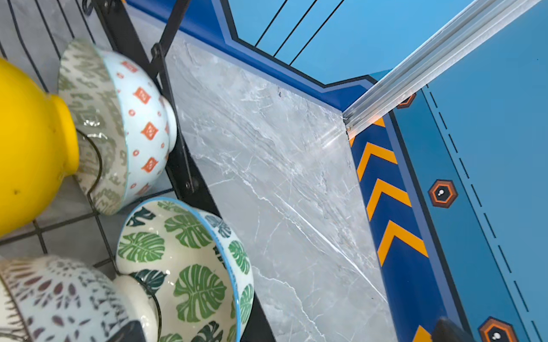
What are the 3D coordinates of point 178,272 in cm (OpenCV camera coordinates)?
(-8.1, 8.1, 25.2)

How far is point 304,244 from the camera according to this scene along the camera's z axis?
38.1 cm

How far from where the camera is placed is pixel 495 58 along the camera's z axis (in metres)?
0.434

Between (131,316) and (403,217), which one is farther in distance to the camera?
(403,217)

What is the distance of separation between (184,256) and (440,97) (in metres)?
0.485

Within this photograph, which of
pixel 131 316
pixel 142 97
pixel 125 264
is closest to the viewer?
pixel 131 316

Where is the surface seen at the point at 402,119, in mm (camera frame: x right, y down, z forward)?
(253, -95, 552)

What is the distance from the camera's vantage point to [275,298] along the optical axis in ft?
1.055

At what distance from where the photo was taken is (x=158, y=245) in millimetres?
241

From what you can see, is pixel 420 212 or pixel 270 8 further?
pixel 420 212

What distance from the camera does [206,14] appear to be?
433 millimetres

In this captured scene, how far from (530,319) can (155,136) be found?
0.467 meters

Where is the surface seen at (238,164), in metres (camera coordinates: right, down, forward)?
(-0.044, -0.008, 0.375)

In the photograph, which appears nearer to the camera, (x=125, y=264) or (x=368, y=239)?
(x=125, y=264)

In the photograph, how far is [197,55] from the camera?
1.366 ft

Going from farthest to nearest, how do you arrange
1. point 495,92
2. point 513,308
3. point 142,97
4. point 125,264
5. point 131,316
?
point 495,92 → point 513,308 → point 125,264 → point 142,97 → point 131,316

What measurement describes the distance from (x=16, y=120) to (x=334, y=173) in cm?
40.7

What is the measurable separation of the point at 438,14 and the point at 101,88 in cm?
49.5

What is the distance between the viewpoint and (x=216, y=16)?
0.436m

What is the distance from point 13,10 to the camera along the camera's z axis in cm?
28.9

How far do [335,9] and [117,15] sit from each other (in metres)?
0.303

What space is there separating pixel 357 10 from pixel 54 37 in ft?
1.291

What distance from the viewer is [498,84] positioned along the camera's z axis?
0.423 metres
